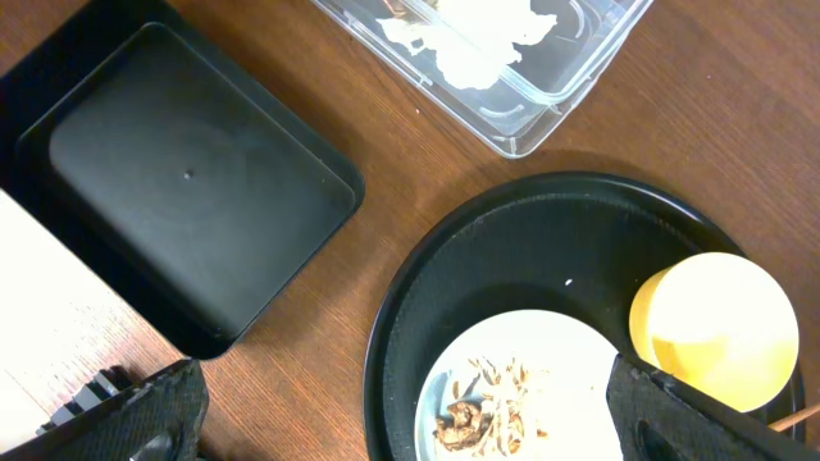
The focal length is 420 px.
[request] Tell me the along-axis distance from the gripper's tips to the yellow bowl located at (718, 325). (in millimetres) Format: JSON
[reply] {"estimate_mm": 210}
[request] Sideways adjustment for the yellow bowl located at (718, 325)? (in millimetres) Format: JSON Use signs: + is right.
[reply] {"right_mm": 262}
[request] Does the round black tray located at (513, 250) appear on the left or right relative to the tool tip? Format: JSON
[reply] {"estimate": "right"}
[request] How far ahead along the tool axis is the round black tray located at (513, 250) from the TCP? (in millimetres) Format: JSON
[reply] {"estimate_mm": 247}
